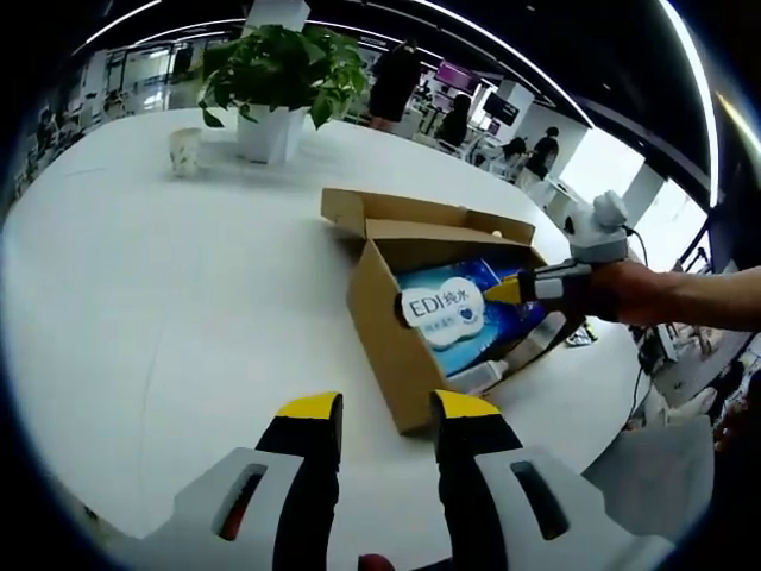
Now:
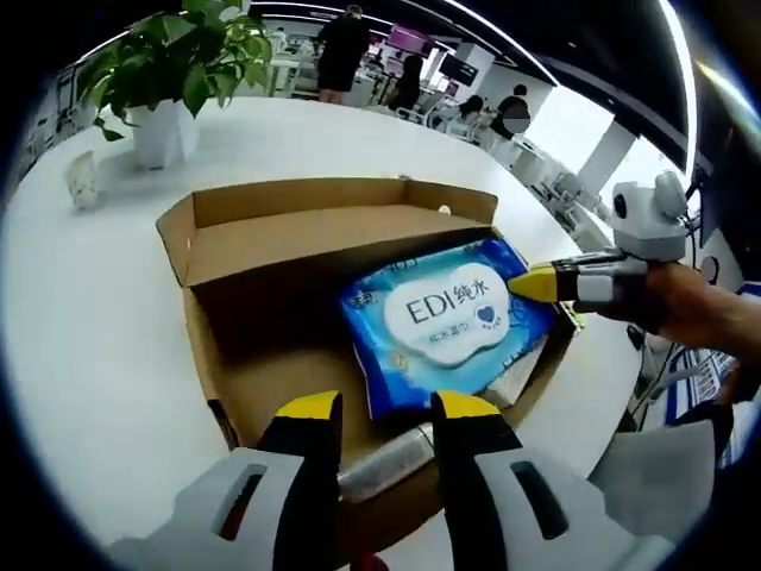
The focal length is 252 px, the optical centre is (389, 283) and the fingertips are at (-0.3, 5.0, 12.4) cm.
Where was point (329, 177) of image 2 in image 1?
[419, 199]
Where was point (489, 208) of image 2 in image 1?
[529, 235]
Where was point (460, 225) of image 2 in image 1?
[510, 242]
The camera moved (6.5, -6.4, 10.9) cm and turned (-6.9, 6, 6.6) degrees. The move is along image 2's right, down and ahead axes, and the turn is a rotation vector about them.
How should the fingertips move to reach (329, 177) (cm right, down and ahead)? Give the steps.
In image 1: (419, 199)
Lens distortion: too large to triangulate
Estimated depth ≈ 28.2 cm
Right of the camera ≈ -7.3 cm
Down from the camera ≈ -12.9 cm
Offset = (right, down, depth) - fingertips = (-7.3, -12.9, 28.2) - (-0.3, 5.0, 12.4) = (-7.0, -17.9, 15.8) cm
Between the fingers? no
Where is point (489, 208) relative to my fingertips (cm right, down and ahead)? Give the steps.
In image 1: (529, 235)
Lens distortion: too large to triangulate
Estimated depth ≈ 27.1 cm
Right of the camera ≈ 11.7 cm
Down from the camera ≈ -8.8 cm
Offset = (right, down, depth) - fingertips = (11.7, -8.8, 27.1) - (-0.3, 5.0, 12.4) = (12.0, -13.8, 14.7) cm
Between the fingers? no
